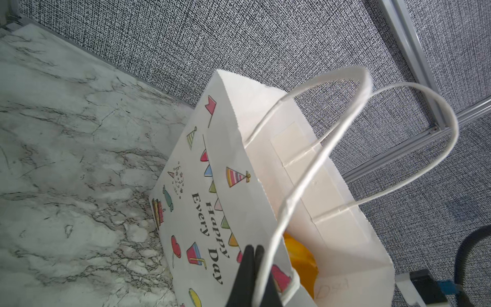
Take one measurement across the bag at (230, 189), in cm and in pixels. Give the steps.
True size: about 28.2 cm
Endpoints: (151, 191), (347, 187)
Size in pixels = sqrt((347 - 151)^2 + (191 - 187)^2) = 196 px
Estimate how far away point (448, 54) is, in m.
0.47
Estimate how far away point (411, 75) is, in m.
0.51
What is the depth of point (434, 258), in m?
0.59
